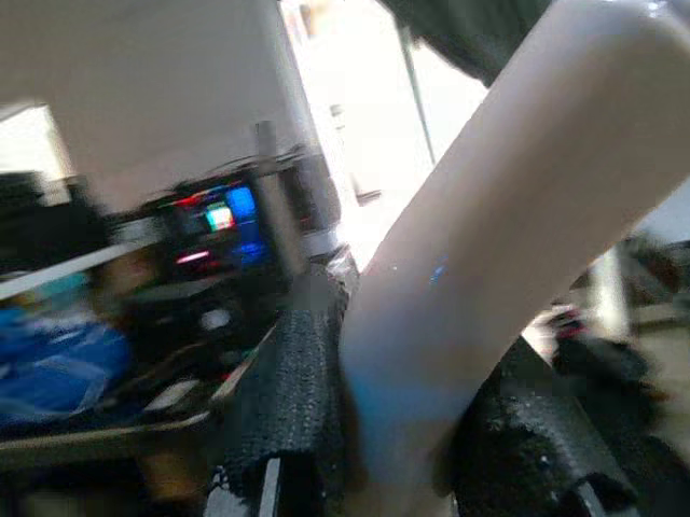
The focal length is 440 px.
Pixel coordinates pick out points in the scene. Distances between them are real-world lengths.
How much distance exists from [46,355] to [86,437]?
0.858 feet

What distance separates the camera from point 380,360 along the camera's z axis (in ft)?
0.202

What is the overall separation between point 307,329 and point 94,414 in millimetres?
1105

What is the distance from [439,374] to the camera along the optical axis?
6.0 cm

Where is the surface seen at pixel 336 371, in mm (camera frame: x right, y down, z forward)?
(-1, 17, 64)

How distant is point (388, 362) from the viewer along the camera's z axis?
6.1 cm

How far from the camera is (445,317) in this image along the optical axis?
0.192 feet

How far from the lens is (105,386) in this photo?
39.84 inches

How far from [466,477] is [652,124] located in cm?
5.8

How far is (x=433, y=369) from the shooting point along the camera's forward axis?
0.197 feet

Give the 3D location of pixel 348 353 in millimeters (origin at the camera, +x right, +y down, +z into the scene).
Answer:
(0, 15, 64)

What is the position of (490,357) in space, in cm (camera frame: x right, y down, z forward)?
(2.0, 1.4, 6.0)

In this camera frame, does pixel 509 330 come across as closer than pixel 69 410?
Yes

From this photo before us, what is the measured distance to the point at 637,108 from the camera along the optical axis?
0.214 ft

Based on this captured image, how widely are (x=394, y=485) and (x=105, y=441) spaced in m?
0.984

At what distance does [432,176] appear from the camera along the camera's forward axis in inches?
2.53

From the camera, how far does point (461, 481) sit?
0.203 feet

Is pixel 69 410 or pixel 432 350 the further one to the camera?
pixel 69 410

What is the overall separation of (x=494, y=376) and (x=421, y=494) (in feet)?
0.078
